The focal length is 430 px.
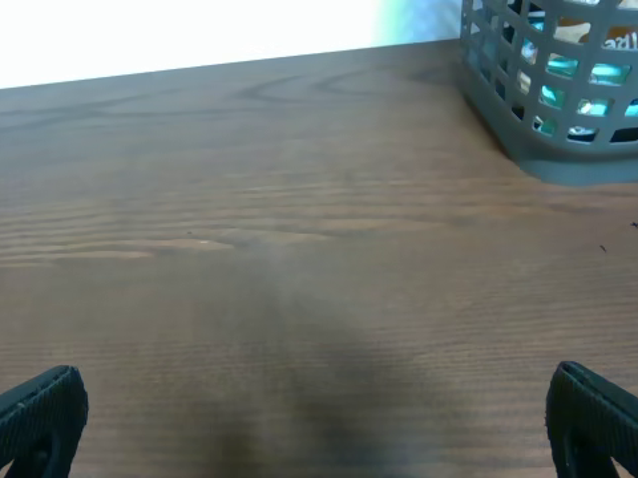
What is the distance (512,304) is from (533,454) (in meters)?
0.090

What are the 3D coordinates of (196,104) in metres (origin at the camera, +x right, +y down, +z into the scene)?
(-0.142, -0.155, 0.487)

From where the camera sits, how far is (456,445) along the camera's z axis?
0.216 metres

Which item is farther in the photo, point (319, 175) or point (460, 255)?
point (319, 175)

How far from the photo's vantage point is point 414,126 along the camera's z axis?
1.405 ft

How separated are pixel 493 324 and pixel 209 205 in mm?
230

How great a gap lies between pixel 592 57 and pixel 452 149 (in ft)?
0.445

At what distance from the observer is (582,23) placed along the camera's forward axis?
10.78 inches

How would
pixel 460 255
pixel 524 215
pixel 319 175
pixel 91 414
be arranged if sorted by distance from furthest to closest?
1. pixel 319 175
2. pixel 524 215
3. pixel 460 255
4. pixel 91 414

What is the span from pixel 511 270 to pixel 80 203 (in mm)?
348

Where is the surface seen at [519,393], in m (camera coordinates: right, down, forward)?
(0.105, 0.082, 0.234)

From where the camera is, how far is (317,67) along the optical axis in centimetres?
54.0

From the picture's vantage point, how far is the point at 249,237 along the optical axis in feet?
1.070

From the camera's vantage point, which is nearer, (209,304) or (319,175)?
(209,304)

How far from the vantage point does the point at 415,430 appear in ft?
0.726

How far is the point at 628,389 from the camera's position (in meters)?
0.234

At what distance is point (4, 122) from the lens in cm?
48.1

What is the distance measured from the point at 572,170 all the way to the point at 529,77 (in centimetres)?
8.2

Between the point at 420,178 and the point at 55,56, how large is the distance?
500 mm

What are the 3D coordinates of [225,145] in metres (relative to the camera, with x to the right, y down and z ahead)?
(-0.093, -0.093, 0.421)

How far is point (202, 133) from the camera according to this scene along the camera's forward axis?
0.440 meters

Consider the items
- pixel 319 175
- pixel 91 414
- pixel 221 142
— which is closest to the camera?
pixel 91 414

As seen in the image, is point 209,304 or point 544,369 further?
point 209,304
